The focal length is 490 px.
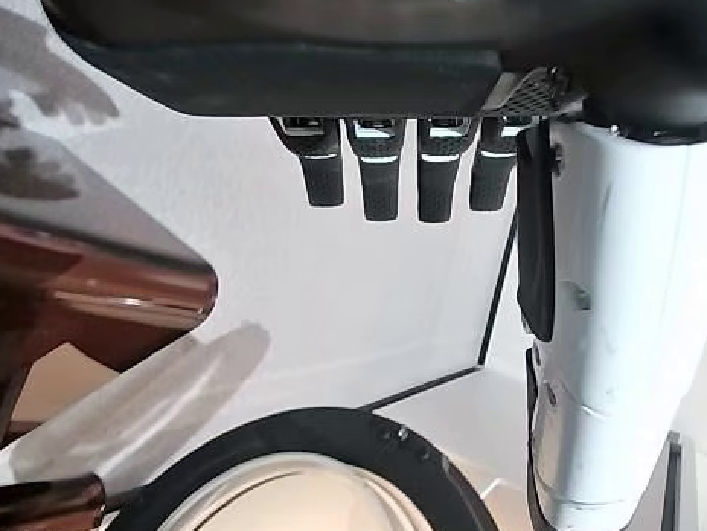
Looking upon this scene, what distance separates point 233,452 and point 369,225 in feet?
1.967

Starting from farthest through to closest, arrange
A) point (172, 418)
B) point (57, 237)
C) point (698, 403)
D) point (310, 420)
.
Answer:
1. point (698, 403)
2. point (172, 418)
3. point (310, 420)
4. point (57, 237)

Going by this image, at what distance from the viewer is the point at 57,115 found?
0.604 m

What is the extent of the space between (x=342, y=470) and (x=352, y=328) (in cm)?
66.4

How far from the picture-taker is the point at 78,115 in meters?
0.619

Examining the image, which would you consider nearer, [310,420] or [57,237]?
[57,237]

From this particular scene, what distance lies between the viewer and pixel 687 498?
0.945 meters

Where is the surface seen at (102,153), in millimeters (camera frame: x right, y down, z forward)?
(-308, -140, 651)

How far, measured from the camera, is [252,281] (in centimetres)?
88.0

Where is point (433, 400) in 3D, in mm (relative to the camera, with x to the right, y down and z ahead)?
(229, 382, 1383)

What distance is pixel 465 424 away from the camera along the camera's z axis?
1.276 meters

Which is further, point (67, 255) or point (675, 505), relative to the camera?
point (675, 505)

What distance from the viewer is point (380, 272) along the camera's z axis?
1.160 metres

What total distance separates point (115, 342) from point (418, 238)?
927 mm

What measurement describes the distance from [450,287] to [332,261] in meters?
0.547

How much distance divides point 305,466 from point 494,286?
4.385 ft

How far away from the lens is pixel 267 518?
1.743 feet

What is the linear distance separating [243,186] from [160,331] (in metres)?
0.452

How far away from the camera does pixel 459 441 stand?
3.877 feet

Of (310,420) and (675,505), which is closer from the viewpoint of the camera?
(310,420)

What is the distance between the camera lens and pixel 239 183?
804mm

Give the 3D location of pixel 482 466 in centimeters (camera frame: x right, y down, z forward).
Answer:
(28.7, 44.4, 107.4)

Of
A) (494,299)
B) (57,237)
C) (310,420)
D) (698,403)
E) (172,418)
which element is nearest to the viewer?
(57,237)
